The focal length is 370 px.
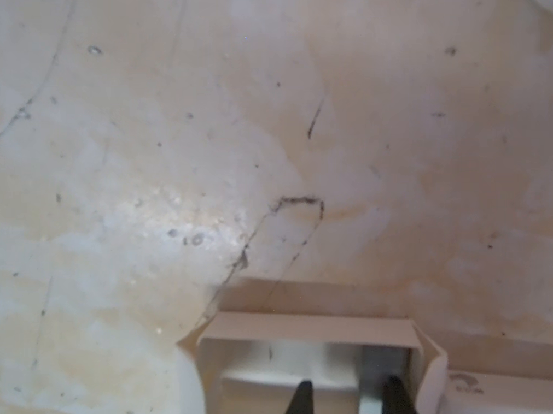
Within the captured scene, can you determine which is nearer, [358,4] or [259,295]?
[358,4]

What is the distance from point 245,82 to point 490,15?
54mm

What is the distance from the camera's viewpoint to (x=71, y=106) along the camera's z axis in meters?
0.093

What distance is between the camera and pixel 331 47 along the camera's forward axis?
0.254 feet

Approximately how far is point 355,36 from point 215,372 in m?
0.085

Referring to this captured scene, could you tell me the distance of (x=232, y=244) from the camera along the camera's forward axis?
9.8 cm

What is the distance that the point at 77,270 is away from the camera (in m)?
0.109

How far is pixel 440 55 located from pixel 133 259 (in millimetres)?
89

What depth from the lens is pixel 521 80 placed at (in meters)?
0.072

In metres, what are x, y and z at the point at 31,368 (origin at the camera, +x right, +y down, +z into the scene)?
(-0.069, 0.044, 0.124)

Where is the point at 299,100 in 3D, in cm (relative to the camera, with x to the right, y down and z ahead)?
(0.6, -2.2, 8.3)

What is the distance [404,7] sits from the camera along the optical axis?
0.236 feet

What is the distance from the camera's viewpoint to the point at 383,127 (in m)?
0.081

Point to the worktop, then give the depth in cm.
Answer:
(98, 160), 9.7 cm

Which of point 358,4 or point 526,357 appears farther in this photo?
point 526,357

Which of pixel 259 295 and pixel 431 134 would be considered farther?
pixel 259 295

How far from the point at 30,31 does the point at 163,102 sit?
3.0 cm

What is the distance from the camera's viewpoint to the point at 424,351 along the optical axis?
0.279 ft
